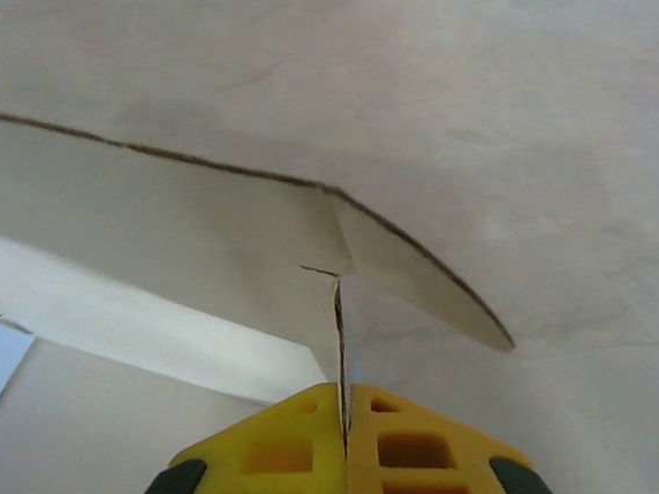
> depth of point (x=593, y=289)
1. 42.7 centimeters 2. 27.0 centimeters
2
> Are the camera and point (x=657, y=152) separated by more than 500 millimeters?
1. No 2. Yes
1
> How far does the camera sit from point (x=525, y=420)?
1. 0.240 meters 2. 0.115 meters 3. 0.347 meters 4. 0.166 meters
1
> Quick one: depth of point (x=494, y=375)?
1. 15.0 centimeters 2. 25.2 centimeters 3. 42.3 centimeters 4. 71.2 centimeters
2
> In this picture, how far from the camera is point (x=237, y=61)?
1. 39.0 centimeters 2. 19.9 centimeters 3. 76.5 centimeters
1
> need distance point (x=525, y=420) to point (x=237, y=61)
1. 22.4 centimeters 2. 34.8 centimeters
2
